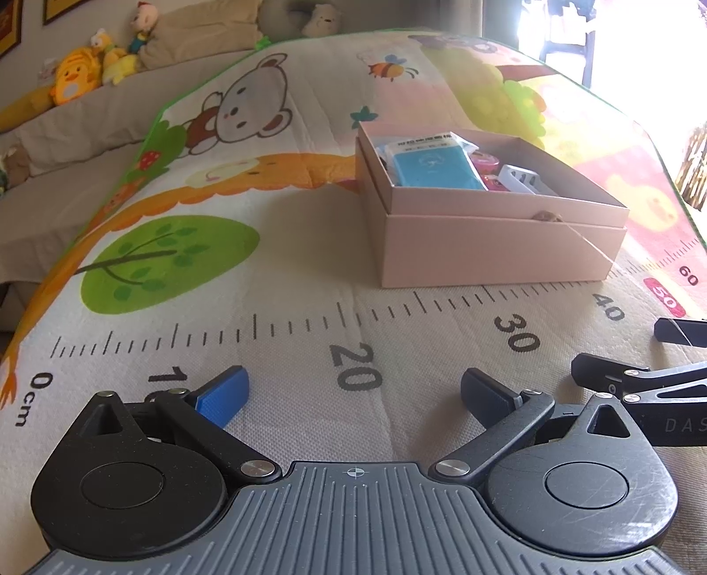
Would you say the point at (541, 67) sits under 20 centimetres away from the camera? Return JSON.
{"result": false}
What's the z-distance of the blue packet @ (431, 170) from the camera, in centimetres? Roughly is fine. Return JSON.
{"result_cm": 23}
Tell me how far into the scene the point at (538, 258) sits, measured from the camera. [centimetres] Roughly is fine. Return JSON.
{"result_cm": 20}
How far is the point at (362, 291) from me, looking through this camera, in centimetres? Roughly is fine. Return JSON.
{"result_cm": 21}
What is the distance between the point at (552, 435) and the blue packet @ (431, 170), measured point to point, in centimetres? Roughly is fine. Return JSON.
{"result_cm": 20}
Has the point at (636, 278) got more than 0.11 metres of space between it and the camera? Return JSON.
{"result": true}
